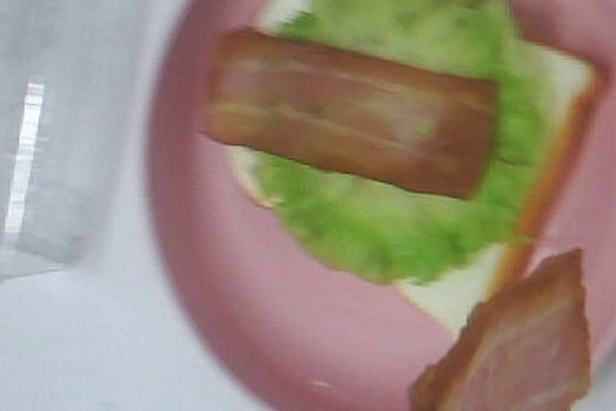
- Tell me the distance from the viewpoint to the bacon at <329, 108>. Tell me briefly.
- In camera coordinates, the bacon at <329, 108> has a depth of 31.7 cm.
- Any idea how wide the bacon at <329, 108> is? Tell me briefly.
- In reality, the bacon at <329, 108> is 4.2 cm wide.
